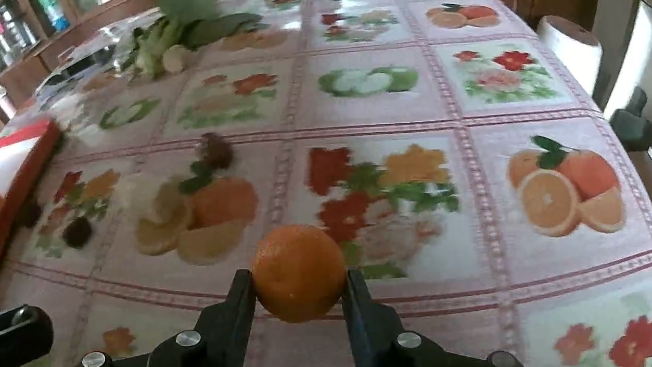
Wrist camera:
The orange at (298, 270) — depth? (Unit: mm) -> 103mm
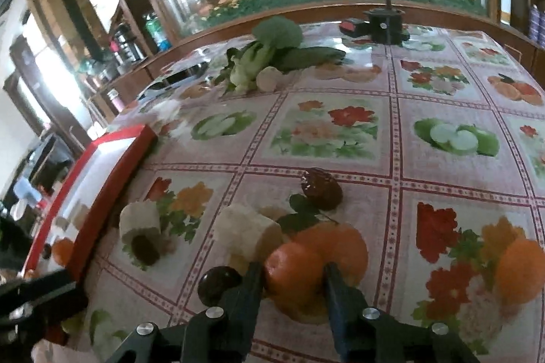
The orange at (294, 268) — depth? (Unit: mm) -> 106mm
